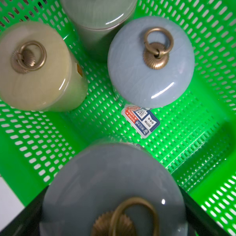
Camera distance of the cream canister at pixel (30, 67) in centimetres?
Answer:
11.5
I want to know how far the green canister at pixel (98, 18) is from the camera. [centimetres]
Answer:
12.3
Check whether the width of the pale blue canister at pixel (150, 61) is under 5 centimeters.
Answer:
No
How much distance separates the camera from the sticker at pixel (141, 120) in centimetres?
Answer:
20.5
distance camera the pale blue canister at pixel (150, 61)
[centimetres]
Answer:
10.9
